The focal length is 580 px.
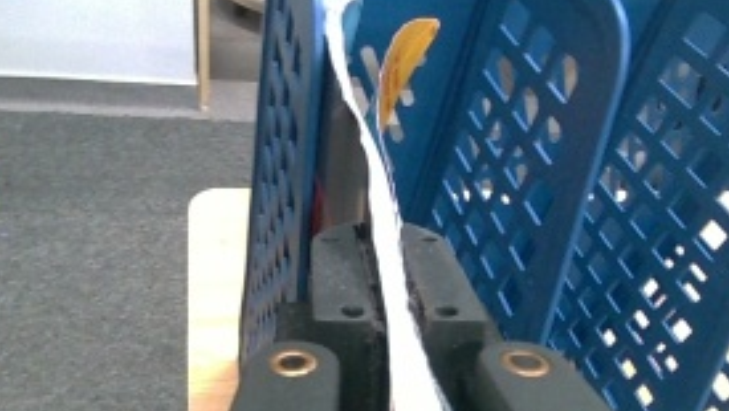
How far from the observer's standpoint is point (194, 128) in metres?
1.55

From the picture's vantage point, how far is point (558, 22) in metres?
0.19

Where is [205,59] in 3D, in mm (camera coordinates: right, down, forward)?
(-430, -392, 1542)

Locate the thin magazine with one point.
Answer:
(385,221)

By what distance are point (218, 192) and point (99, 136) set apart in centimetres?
112.9

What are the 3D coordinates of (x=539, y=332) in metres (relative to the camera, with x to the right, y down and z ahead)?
(0.057, 0.042, 0.193)

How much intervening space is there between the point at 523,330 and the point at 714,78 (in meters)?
0.12

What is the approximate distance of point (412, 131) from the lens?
266 millimetres

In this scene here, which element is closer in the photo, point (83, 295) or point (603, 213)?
point (603, 213)

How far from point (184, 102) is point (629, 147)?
1.49 meters

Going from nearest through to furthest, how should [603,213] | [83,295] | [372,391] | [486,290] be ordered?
[372,391] → [486,290] → [603,213] → [83,295]

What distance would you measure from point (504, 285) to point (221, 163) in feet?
4.33

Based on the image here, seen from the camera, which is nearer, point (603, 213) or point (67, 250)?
point (603, 213)

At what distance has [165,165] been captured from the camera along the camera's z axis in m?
1.42

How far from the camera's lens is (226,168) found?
145.0 centimetres

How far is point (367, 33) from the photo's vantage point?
0.23 metres

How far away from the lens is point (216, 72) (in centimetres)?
175.4

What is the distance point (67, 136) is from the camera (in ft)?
4.66
